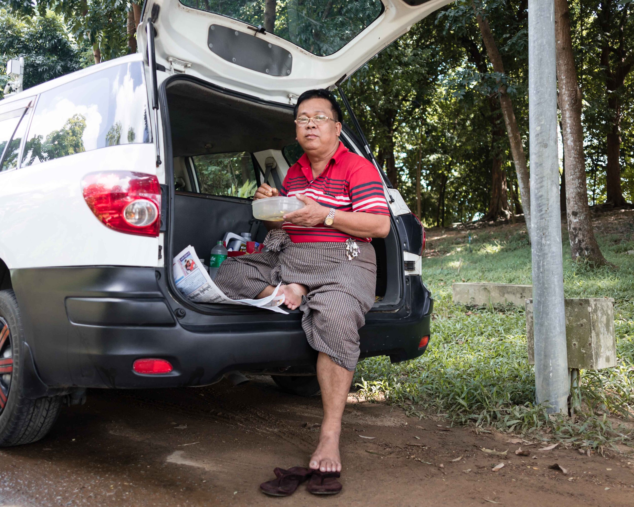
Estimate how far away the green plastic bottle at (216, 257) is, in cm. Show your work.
Opposite edges: (221, 240), (212, 279)
True size ~ 22.5 cm
Size in pixels = sqrt((221 - 212)**2 + (279 - 240)**2) = 40 px
Focal length ~ 550 px
Depth = focal length * true size / size in pixels = 550 * 22.5 / 40 = 309.4 cm
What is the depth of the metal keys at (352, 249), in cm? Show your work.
Opposite edges: (349, 238), (354, 257)
True size ~ 9.5 cm
Size in pixels = sqrt((354 - 349)**2 + (257 - 238)**2) = 20 px
Depth = focal length * true size / size in pixels = 550 * 9.5 / 20 = 261.2 cm
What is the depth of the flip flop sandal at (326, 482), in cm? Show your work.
Opposite edges: (306, 486), (342, 486)
True size ~ 13.9 cm
Size in pixels = 342 - 306 = 36 px
Depth = focal length * true size / size in pixels = 550 * 13.9 / 36 = 212.4 cm
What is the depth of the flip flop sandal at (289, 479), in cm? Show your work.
Opposite edges: (260, 487), (312, 470)
True size ~ 21.9 cm
Size in pixels = sqrt((312 - 260)**2 + (487 - 470)**2) = 55 px
Depth = focal length * true size / size in pixels = 550 * 21.9 / 55 = 219.0 cm
